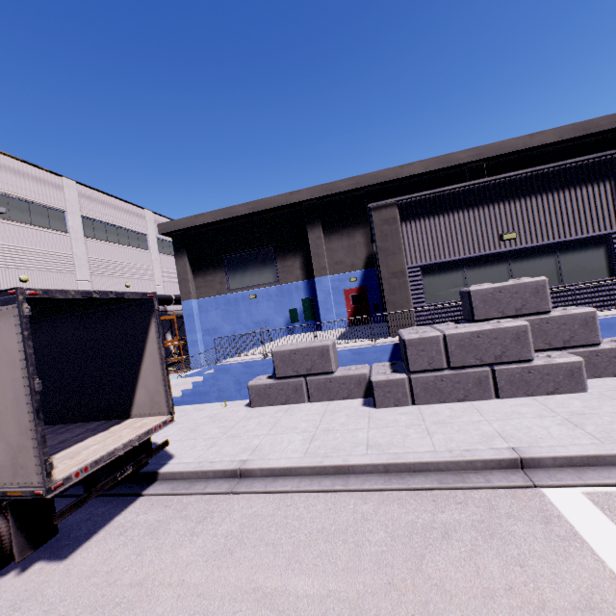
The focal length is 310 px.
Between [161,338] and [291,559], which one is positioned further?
[161,338]

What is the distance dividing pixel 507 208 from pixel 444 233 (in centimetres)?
221

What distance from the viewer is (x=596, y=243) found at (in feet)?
34.0

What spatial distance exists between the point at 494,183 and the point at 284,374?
987 centimetres

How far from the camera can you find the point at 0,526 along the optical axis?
4.39 metres

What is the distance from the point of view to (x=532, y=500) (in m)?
4.38

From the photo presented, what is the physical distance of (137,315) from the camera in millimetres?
6895

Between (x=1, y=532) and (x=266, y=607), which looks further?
(x=1, y=532)

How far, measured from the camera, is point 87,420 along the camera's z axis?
7266mm

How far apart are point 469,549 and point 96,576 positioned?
16.2 feet

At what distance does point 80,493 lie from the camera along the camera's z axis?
6492mm

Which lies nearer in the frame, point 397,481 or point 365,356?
point 397,481

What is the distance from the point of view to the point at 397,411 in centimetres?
786

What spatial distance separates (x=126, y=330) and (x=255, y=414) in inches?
174

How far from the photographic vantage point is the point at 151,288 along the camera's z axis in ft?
95.7

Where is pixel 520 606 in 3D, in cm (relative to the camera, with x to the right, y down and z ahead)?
(206, 290, 299)

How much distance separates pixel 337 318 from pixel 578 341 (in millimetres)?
13178

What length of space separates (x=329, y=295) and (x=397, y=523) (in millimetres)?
16176

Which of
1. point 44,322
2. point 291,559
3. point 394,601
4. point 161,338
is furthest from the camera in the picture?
point 44,322

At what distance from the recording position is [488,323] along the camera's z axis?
26.2 feet

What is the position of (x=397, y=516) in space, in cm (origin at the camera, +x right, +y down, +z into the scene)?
(130, 303, 448)

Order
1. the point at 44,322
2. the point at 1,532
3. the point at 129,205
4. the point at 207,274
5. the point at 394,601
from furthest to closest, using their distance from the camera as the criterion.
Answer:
the point at 129,205, the point at 207,274, the point at 44,322, the point at 1,532, the point at 394,601

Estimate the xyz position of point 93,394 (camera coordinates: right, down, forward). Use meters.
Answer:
(-5.01, 2.01, 7.20)
